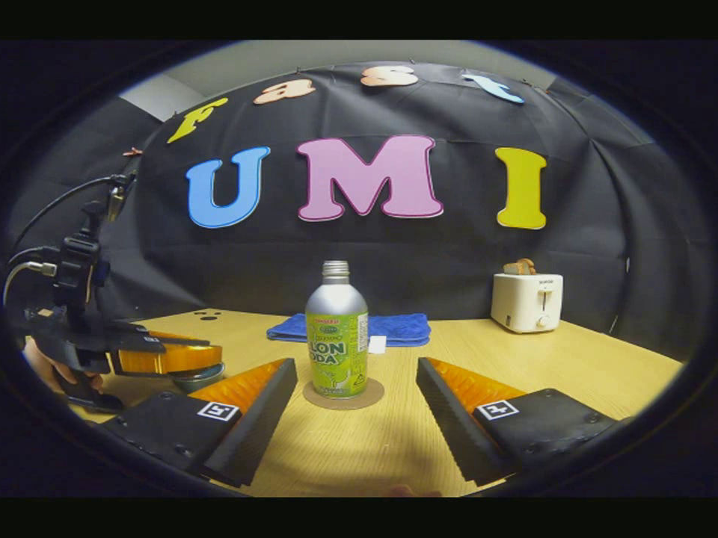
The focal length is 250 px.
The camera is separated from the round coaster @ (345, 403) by 22.7 cm.
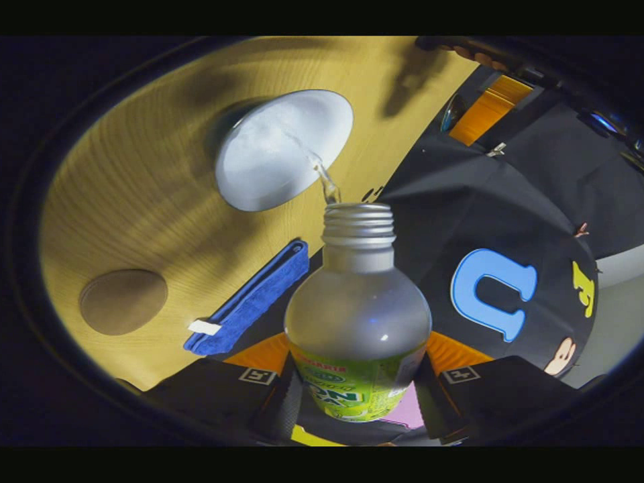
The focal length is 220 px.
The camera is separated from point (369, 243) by 8.0 cm.
